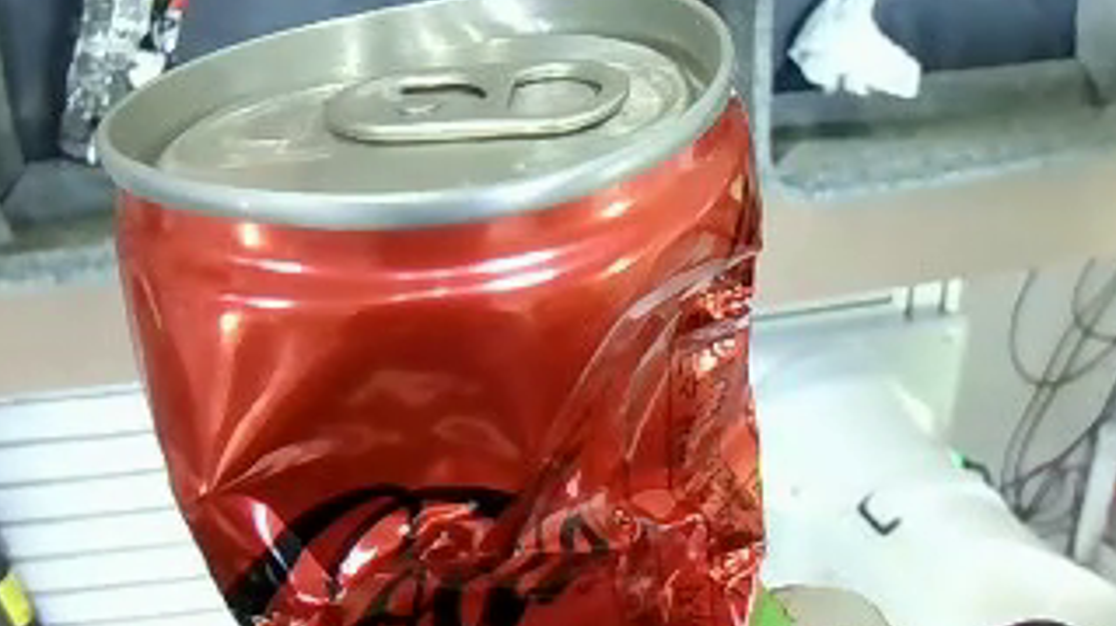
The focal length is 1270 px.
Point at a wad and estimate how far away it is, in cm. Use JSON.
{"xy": [855, 43], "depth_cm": 61.1}
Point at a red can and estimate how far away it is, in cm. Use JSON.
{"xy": [470, 438], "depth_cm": 9.2}
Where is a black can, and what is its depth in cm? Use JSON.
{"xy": [120, 26], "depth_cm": 51.2}
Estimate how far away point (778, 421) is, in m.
0.85
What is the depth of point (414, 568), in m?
0.10
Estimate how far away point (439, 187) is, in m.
0.09
